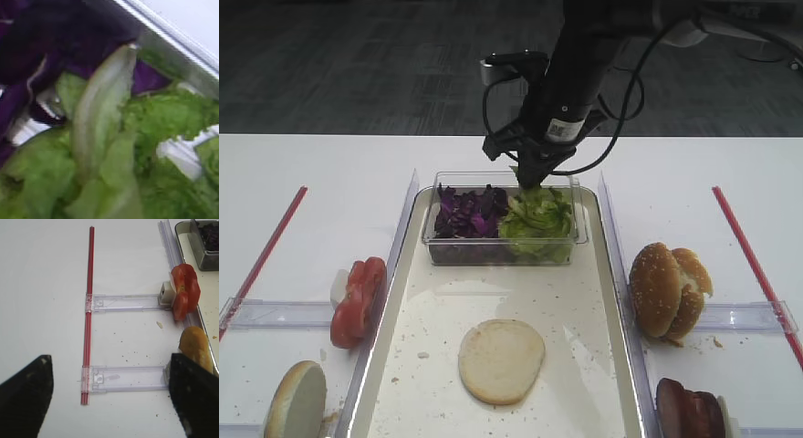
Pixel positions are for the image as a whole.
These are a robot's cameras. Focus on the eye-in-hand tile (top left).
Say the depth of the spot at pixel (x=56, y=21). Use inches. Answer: 6.8
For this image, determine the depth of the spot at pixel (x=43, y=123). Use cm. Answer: 18.8
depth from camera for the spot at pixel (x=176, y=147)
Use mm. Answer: 201
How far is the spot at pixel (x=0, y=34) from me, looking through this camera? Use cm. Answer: 18.4
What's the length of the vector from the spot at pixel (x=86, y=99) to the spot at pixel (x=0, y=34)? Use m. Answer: 0.040
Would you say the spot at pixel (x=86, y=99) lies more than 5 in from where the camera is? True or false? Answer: true
